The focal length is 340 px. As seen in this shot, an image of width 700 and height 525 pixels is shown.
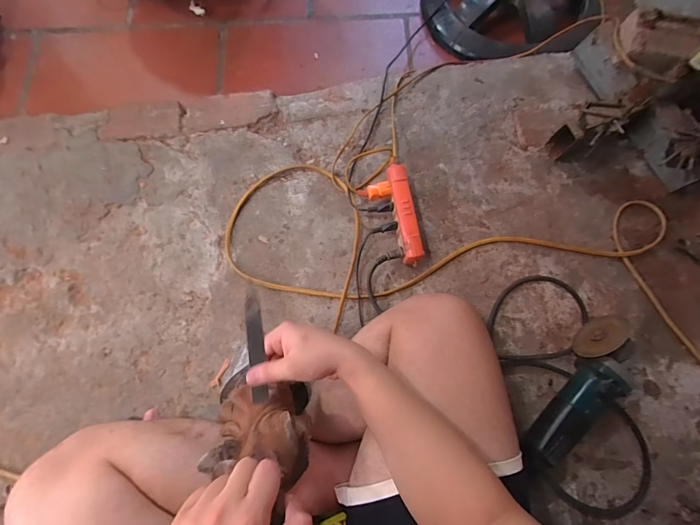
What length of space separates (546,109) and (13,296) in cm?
114.8

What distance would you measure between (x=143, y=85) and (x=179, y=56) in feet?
0.390

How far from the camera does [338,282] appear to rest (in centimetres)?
66.5

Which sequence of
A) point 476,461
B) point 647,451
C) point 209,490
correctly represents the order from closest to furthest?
point 209,490, point 476,461, point 647,451

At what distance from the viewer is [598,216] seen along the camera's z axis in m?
0.649

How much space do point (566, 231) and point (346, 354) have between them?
0.535 m

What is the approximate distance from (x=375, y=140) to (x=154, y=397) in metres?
0.667

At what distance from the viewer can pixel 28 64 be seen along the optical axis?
2.849 feet

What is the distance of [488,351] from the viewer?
458mm

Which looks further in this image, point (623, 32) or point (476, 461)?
point (623, 32)

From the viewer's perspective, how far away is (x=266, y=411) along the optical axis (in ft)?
1.306

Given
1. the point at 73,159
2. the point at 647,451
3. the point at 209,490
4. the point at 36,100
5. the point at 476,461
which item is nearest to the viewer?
the point at 209,490

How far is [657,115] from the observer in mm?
583

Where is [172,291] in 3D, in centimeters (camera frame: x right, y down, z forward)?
(-35.6, 5.9, 67.6)

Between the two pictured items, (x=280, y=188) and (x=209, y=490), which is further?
(x=280, y=188)

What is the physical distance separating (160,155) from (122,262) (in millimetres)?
242

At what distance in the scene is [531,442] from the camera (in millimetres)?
556

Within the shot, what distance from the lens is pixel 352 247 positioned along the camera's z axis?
67.8 centimetres

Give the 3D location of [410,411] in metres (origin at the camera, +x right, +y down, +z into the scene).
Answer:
(0.067, 0.166, 0.377)

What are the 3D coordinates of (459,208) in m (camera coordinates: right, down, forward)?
(0.222, -0.109, 0.681)

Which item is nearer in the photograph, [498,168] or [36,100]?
[498,168]

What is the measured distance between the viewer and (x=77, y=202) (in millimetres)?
708

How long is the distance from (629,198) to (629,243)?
0.085 m
